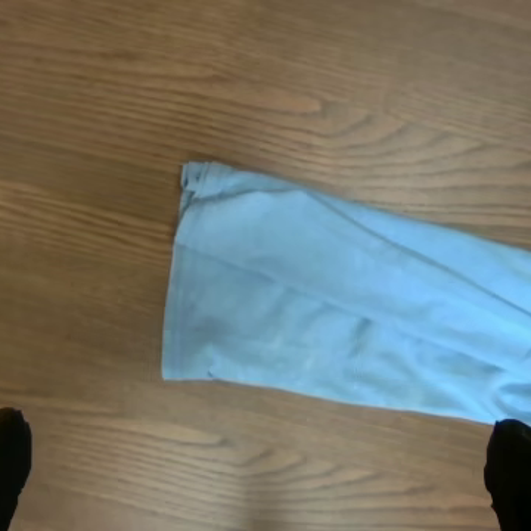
From the viewpoint of this photo, the fabric near (342, 303) is 383 mm away.
